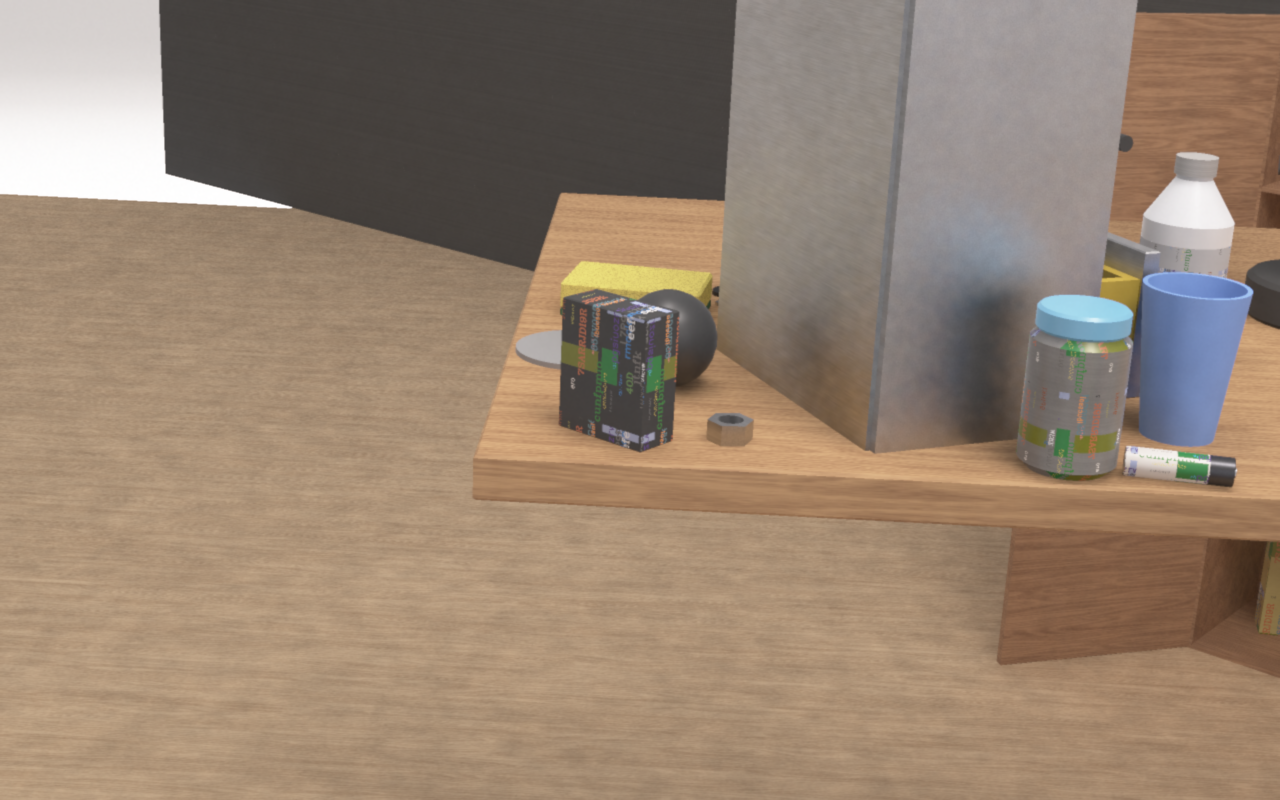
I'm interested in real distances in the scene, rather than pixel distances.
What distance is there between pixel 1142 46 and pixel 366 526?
162.0cm

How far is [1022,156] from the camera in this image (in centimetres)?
112.1

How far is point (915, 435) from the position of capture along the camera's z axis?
3.789ft

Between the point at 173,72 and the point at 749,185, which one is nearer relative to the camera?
the point at 749,185

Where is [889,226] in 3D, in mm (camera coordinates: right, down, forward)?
(150, -105, 1107)

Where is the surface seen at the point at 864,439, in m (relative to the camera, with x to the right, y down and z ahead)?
(0.141, 0.025, 1.151)

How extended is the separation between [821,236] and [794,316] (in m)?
0.068

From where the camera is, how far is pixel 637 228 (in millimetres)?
1709

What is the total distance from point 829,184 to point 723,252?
170mm

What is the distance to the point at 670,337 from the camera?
112.5 centimetres

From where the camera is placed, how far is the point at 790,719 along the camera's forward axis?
2769 mm

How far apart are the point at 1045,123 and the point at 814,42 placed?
15.7 cm

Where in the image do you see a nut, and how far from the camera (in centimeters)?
(730, 429), 114.4 centimeters

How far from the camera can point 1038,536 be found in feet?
9.555

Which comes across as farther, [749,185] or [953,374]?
[749,185]

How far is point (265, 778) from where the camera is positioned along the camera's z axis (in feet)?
8.327

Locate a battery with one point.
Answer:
(1179, 466)

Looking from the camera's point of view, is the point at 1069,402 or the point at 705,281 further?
the point at 705,281

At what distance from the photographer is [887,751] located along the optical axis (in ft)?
8.823
